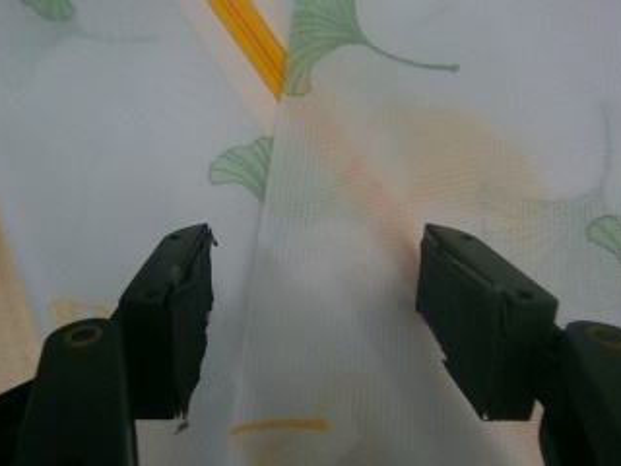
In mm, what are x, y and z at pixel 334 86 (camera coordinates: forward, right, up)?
(134, 7, 46)

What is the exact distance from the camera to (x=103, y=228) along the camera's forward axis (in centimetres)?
12.1

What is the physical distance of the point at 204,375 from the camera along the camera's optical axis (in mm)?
108

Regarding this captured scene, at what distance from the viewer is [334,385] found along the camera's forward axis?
0.350 ft

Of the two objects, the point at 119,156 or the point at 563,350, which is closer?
the point at 563,350

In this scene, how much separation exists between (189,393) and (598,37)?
157 millimetres

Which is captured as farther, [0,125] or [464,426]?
[0,125]

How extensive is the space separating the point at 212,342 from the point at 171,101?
77 mm

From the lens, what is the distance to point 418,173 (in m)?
0.124

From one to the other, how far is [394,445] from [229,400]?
42 millimetres

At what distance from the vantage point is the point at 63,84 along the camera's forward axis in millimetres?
136

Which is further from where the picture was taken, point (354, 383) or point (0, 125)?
point (0, 125)

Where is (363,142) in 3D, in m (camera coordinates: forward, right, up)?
(0.127, 0.016, 0.027)

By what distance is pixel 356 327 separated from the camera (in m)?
0.111

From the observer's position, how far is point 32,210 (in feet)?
0.403

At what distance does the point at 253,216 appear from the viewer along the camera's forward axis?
0.397ft

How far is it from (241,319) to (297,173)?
4.5 centimetres
